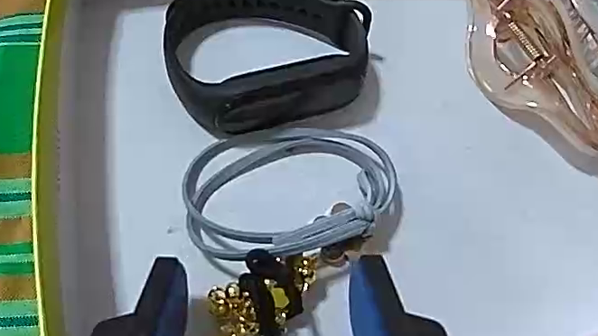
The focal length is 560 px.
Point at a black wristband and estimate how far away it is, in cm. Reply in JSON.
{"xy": [265, 95], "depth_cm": 15.5}
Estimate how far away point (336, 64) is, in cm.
16.0
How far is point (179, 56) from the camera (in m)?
0.18
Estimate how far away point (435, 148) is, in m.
0.17
